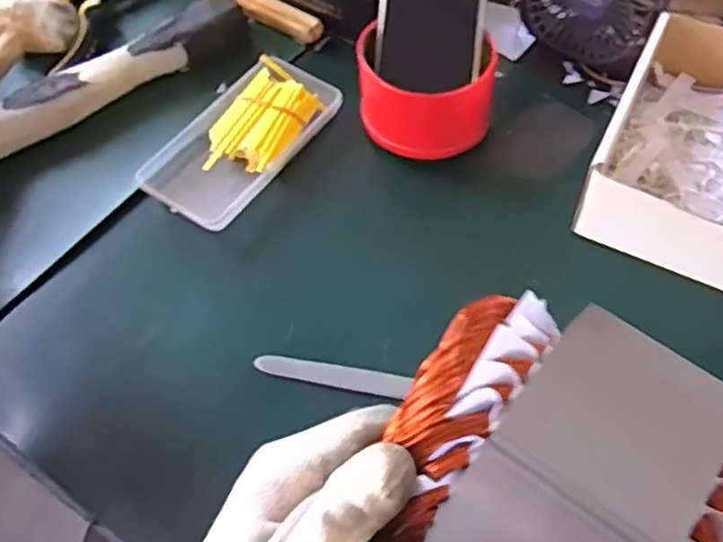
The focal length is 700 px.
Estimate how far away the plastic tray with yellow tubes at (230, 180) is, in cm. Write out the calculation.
Edge pixels: (170, 211), (309, 73)
Physical size: about 14.9 cm
Size in the image = sqrt((309 - 170)^2 + (211 - 73)^2) = 196 px
Distance = focal length * physical size / size in the image = 700 * 14.9 / 196 = 53.2 cm
